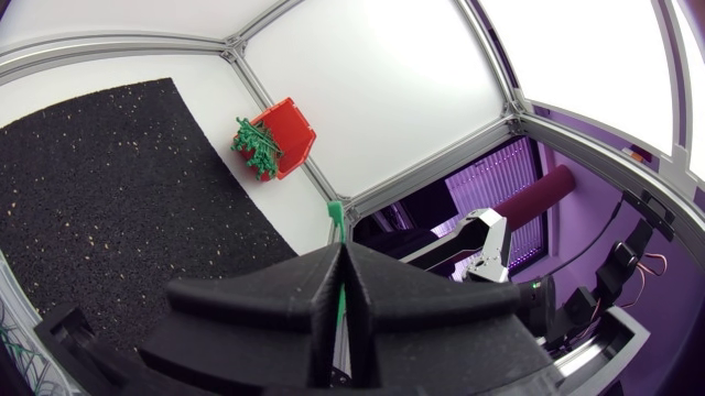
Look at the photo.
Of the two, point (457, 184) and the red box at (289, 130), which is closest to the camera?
the red box at (289, 130)
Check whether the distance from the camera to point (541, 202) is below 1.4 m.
no
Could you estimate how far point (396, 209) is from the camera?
~207.5 cm
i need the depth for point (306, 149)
~62.6 cm
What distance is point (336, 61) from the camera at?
~72.7 cm
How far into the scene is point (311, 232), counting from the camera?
~68.1 cm
